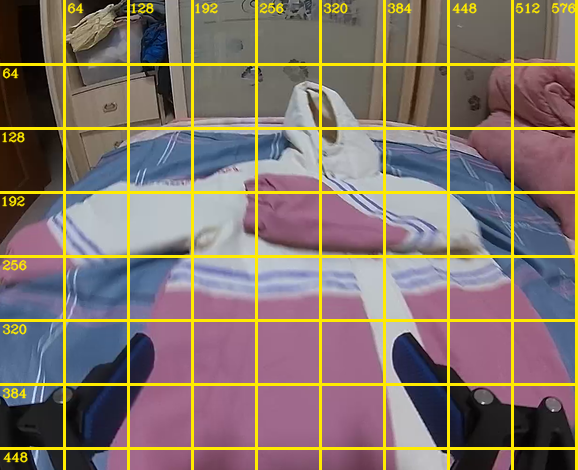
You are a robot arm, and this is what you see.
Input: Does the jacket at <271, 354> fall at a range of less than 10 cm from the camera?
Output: no
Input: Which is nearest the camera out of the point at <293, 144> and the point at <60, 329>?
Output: the point at <60, 329>
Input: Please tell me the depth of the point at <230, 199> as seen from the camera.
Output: 46.2 cm
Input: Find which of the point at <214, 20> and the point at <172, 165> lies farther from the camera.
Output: the point at <214, 20>
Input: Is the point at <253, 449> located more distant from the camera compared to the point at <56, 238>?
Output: no
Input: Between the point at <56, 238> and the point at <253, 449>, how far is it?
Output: 46.1 cm
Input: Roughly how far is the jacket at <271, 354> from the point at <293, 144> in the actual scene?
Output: 48.3 cm
